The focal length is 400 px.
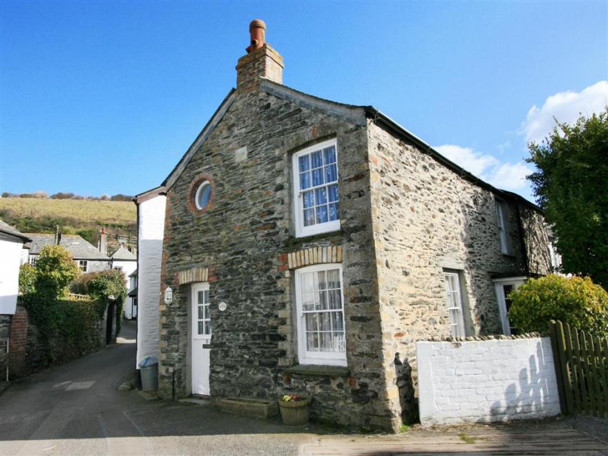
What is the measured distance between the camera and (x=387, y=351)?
21.8 feet

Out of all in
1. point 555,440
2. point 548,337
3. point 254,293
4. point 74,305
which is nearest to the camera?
point 555,440

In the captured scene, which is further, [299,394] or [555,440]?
[299,394]

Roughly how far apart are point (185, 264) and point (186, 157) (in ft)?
9.83

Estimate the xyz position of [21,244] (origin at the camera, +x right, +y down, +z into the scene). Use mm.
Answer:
(-11055, 663, 15562)

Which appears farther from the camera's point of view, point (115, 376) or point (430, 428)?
point (115, 376)

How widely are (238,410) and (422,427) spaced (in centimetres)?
356

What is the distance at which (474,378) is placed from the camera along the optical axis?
6668mm

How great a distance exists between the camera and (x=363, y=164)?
7.33 metres

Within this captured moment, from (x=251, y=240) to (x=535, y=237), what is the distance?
1163cm

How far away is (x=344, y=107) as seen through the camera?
25.5 ft

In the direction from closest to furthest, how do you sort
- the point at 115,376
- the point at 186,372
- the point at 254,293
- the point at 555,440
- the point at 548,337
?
the point at 555,440 < the point at 548,337 < the point at 254,293 < the point at 186,372 < the point at 115,376

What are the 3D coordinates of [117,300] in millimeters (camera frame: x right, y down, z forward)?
(-11767, 4589, 25016)

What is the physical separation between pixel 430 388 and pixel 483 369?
0.94 m

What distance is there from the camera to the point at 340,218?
7.48 meters

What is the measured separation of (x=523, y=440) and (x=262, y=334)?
482 cm

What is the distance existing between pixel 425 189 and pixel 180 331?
7.02 meters

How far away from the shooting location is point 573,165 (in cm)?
1186

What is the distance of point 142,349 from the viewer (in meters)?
12.2

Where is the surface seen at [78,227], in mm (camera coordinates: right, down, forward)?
(-35786, -55, 63031)

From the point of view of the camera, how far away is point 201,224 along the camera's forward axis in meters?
10.1

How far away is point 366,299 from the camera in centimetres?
686

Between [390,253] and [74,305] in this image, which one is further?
[74,305]
